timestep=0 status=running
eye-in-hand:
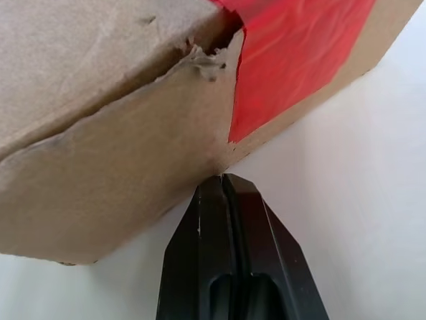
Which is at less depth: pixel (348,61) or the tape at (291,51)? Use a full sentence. From the camera's viewpoint, the closer of pixel (348,61) and the tape at (291,51) is the tape at (291,51).
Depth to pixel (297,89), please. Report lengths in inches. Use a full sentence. In this image, the depth of pixel (297,89) is roughly 3.1 inches.
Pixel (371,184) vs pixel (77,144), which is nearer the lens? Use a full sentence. For pixel (371,184) versus pixel (77,144), closer to the camera is pixel (77,144).
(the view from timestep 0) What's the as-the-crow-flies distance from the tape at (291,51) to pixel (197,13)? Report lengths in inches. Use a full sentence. The straight-line distance between the tape at (291,51) and pixel (197,13) is 0.9 inches.
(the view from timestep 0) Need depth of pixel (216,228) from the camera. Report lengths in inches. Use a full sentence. Pixel (216,228) has a depth from the camera of 2.6 inches.
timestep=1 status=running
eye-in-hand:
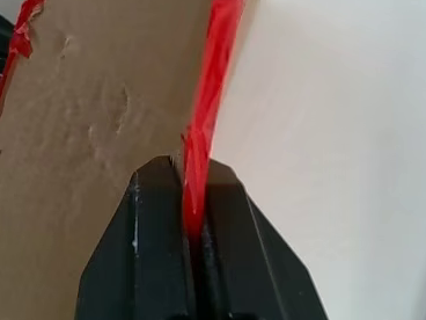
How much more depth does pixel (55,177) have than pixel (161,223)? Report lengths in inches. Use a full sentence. How much farther pixel (55,177) is than pixel (161,223) from the camera: 1.7 inches.
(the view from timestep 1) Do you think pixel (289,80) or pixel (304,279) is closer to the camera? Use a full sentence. Depth-wise, of pixel (289,80) and pixel (304,279), the nearer is pixel (304,279).
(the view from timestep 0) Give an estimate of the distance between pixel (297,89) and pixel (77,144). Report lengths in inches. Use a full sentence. The distance separating pixel (297,89) and pixel (77,144) is roughly 2.3 inches.
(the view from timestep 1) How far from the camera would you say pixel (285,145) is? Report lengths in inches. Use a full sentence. Measured from the camera, pixel (285,145) is 8.6 inches away.
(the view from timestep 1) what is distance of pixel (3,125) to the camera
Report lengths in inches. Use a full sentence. Pixel (3,125) is at a depth of 4.4 inches.
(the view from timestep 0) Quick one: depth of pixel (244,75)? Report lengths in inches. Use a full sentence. From where the picture was taken, pixel (244,75) is about 2.4 inches away.
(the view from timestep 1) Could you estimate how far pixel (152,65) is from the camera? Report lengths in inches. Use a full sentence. The camera sees pixel (152,65) at a depth of 4.4 inches.
